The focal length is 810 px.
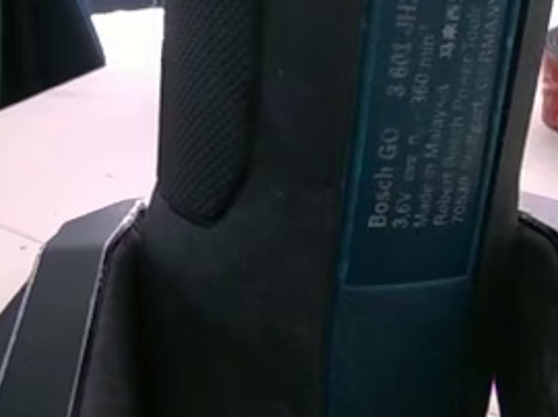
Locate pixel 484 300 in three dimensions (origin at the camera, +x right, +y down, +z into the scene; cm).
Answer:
(1.9, 0.9, 7.8)

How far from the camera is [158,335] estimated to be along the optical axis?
81 mm

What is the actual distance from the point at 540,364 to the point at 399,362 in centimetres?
1.3

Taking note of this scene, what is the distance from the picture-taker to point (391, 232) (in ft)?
0.232

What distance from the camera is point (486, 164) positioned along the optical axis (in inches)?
2.82

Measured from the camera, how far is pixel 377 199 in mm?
69

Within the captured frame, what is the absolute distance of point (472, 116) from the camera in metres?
0.069

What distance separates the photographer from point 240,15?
0.066m

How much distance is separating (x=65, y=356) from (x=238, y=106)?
0.025m

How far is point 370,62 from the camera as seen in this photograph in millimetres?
65

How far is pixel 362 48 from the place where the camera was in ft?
0.213

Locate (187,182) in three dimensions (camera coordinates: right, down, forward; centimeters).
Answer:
(-0.8, -0.2, 7.4)

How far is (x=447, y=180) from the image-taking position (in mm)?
71

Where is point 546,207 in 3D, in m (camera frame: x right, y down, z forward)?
(0.027, 0.000, 0.083)

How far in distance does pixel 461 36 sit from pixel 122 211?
0.132 feet

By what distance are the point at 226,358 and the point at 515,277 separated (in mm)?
30

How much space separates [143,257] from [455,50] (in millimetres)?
37
